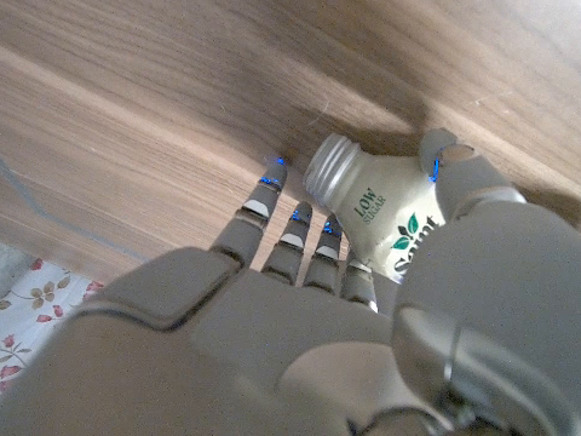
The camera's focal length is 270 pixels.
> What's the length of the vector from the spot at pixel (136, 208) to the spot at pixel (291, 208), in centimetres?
17.2 centimetres
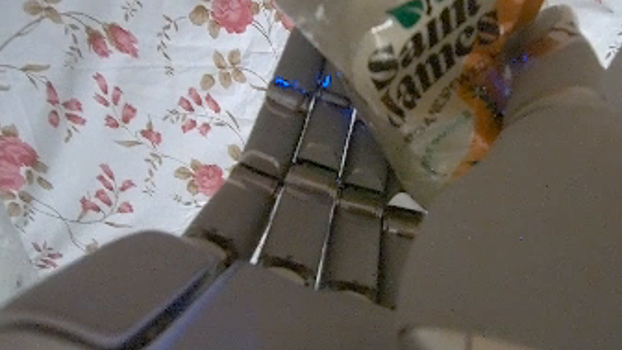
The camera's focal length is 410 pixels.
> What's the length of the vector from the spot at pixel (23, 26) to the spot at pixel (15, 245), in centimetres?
53.5 centimetres
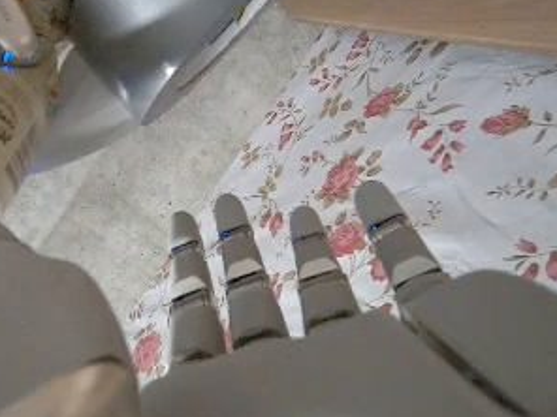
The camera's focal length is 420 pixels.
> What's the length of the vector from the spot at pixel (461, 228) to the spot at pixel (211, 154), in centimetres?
58.8 centimetres
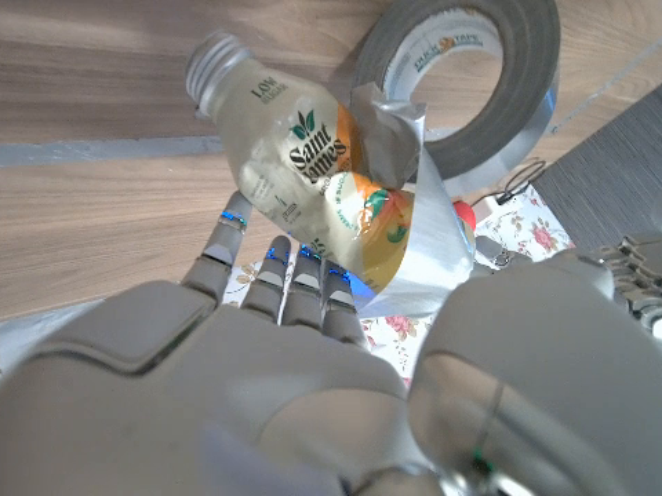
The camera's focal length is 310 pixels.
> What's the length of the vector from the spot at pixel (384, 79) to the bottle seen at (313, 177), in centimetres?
13.9 centimetres
